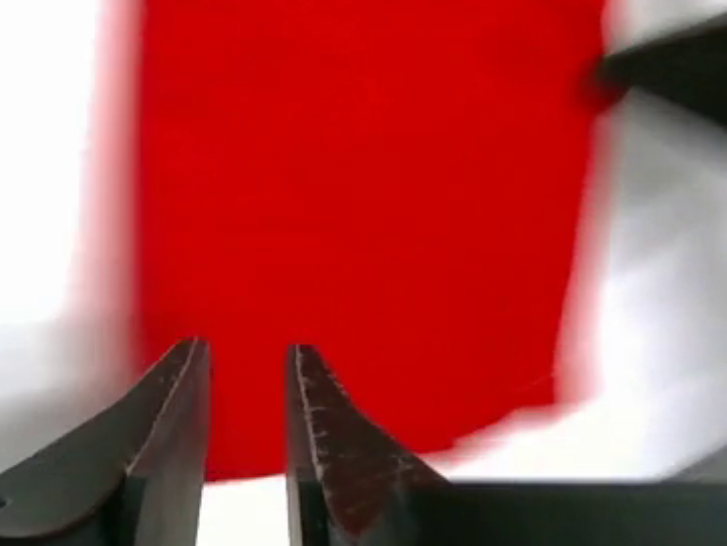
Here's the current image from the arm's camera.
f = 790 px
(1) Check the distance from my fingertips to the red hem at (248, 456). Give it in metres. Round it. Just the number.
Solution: 0.08
